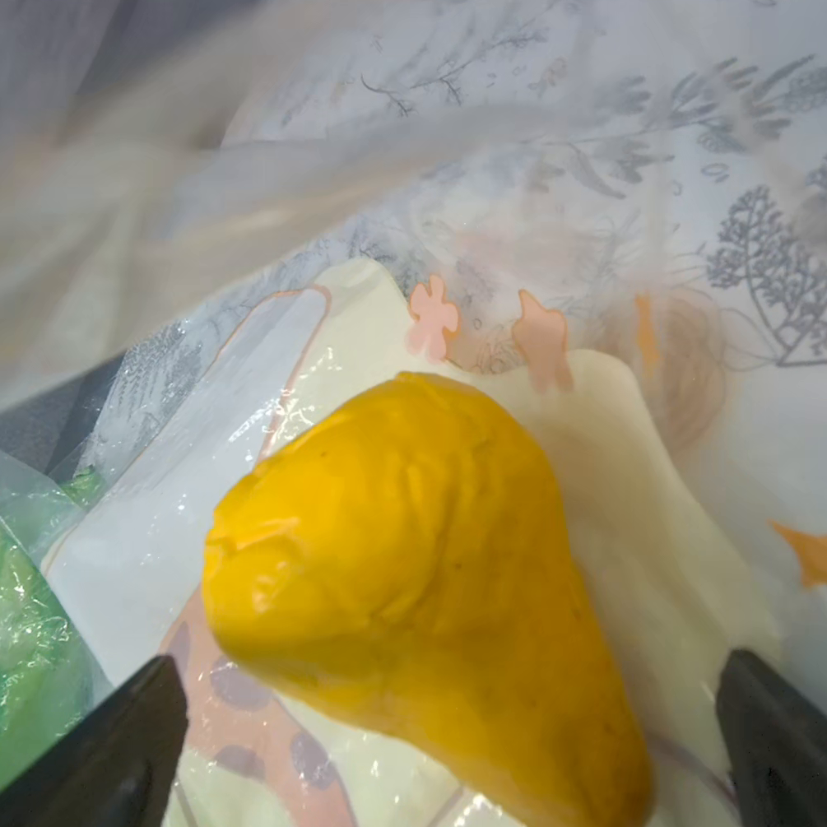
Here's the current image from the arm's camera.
is it lined up with the cream printed packet at x=630, y=453 within 0.71 in or not
Write 1 for yes and 0 for no.

0

Tell me whether the jaws would still fall short of the cream printed packet at x=630, y=453 once pushed 3 in along their axis. Write 1 for yes and 0 for no.

0

What lateral and vertical jog brings the TCP onto the line toward the yellow pear at x=415, y=573? Use a full sentence.

The in-plane displacement between the gripper axis and the yellow pear at x=415, y=573 amounts to 0.2 in to the left and 1.0 in up.

